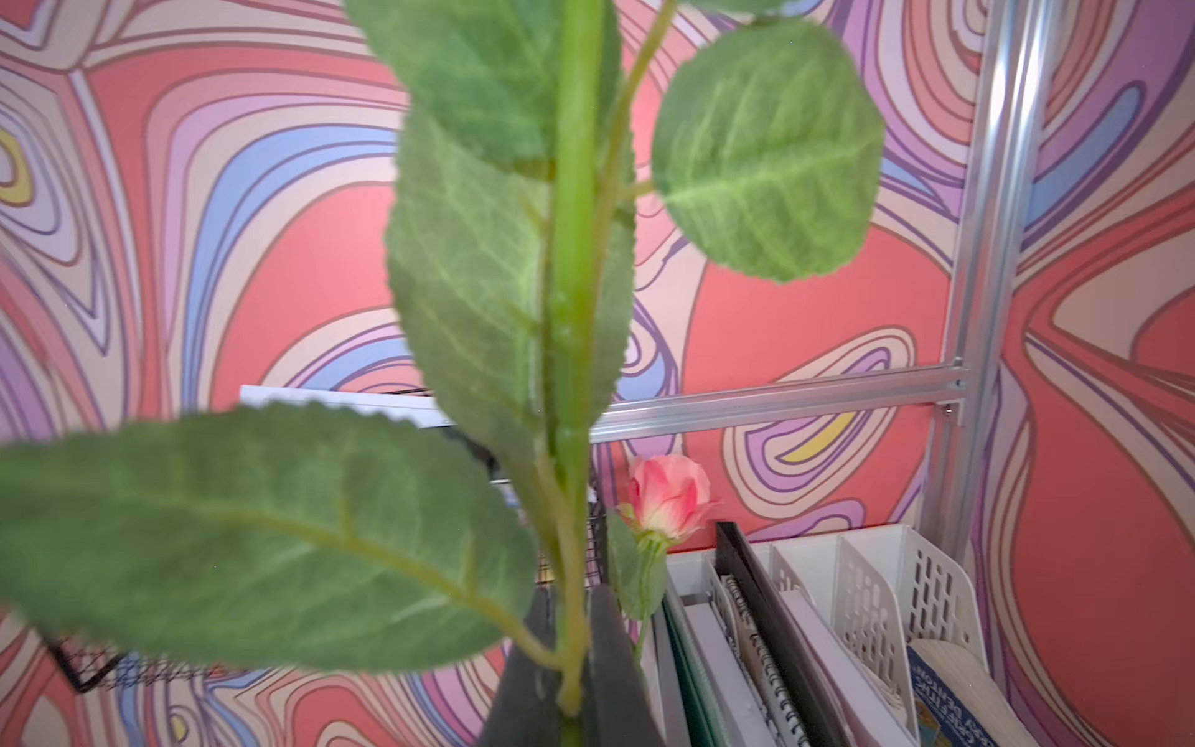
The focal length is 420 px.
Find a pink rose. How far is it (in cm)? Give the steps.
Position in the image: (666, 509)
Endpoints: (631, 483), (708, 514)
Size in pixels = √((708 - 631)² + (514 - 483)²) = 83 px
Physical size ≈ 6.1 cm
Distance = focal length · physical size / size in pixels = 420 · 6.1 / 83 = 30.9 cm
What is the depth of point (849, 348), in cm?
46.3
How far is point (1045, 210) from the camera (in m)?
0.389
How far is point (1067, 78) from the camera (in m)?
0.363
